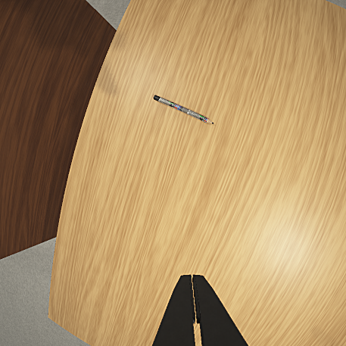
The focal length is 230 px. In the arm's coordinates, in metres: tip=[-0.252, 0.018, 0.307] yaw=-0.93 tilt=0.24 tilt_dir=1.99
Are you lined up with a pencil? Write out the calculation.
Pencil: pixel (183, 109)
Going straight down, the gripper lands at: (219, 203)
Offset right in the picture ≈ -0.064 m
Offset up in the picture ≈ 0.157 m
Picture right, in the arm's axes = (cos(yaw), sin(yaw)) = (cos(-0.93), sin(-0.93)) = (0.598, -0.802)
Picture up, in the arm's axes = (-sin(yaw), cos(yaw)) = (0.802, 0.598)
Move = offset right × picture right + offset up × picture up = -0.064 × (0.598, -0.802) + 0.157 × (0.802, 0.598) = (0.088, 0.145) m
New position = tip + move = (-0.252, 0.018) + (0.088, 0.145) = (-0.164, 0.163) m
Distance to move = √(0.088² + 0.145²) = 0.170 m
Lined up (within 0.02 m)? 0.170 ≥ 0.02, so no
